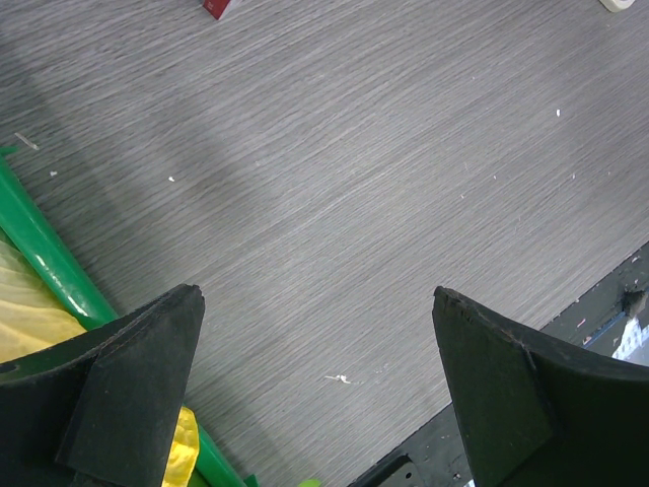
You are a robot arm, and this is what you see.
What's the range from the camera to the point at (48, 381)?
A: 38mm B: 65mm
B

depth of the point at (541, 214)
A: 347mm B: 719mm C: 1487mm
A

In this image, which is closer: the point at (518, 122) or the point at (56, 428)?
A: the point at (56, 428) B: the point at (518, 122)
A

